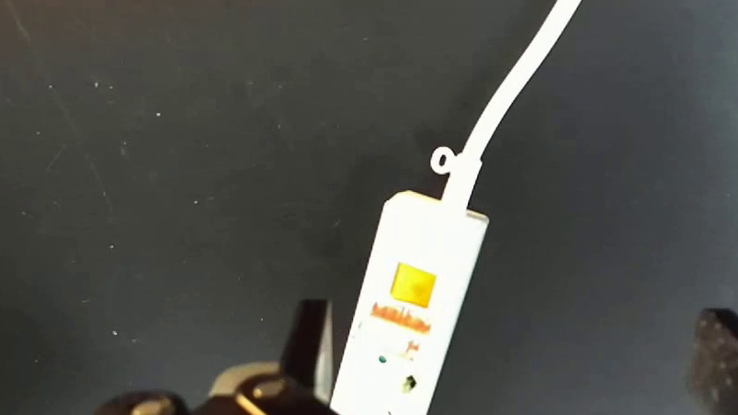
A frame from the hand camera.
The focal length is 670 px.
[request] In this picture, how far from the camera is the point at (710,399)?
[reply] About 14.7 cm
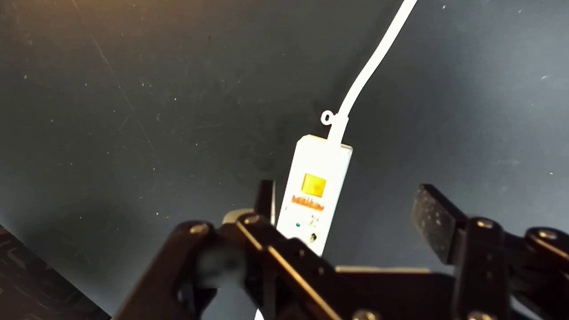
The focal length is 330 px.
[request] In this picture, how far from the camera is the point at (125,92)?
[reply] About 39.5 cm
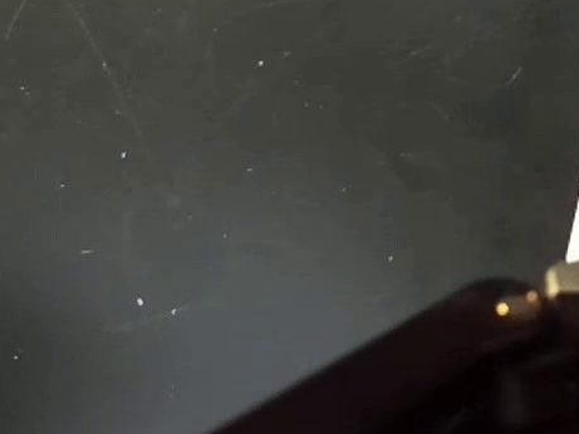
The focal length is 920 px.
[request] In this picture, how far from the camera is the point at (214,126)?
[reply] About 34.8 cm
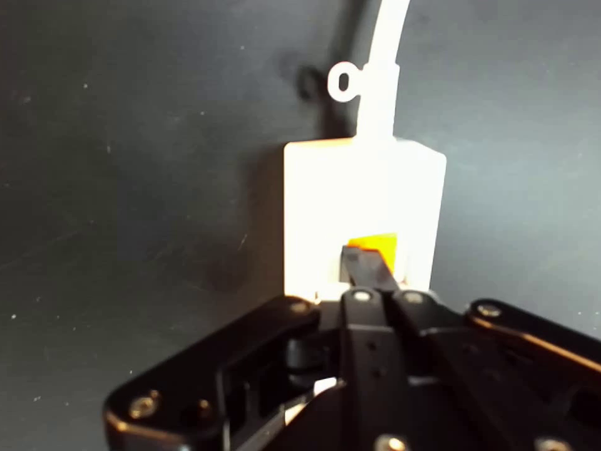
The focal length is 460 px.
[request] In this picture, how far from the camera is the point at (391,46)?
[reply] About 17.8 cm
